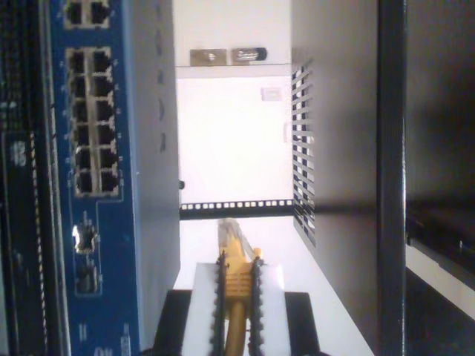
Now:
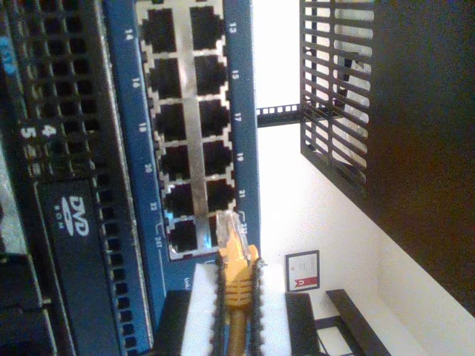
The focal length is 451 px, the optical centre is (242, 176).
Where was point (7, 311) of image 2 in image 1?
out of view
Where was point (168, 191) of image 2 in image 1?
[77, 151]
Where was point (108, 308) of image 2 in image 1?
[32, 213]
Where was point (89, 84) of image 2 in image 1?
[34, 83]
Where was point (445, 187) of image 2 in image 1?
[337, 215]
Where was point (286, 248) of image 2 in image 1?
out of view
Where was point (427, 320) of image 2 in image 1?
out of view
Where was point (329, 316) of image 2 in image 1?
out of view
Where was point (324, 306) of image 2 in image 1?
out of view
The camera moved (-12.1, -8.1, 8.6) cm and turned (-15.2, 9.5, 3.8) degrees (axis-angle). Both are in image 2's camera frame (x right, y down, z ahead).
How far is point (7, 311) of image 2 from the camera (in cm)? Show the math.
In image 1: out of view, so can't triangulate
Estimated depth ≈ 14.6 cm
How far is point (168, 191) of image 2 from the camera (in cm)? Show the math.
In image 1: (77, 151)
Lens distortion: small
Corrected for the turn = (77, 151) rotated by (15.2, -9.5, -3.8) degrees = (-32, 34)
Disparity in x = -32 − 168 = -200 px
Pixels from centre = -32 − 242 = -274 px
Depth = (focal length × move right − pixels from centre × move ahead) ÷ disparity = (451 × (-12.1) − (-274) × 8.6) ÷ (-200) = (-5457.1 − (-2356.4)) ÷ (-200) = -3100.7 ÷ (-200) = 15.5 cm
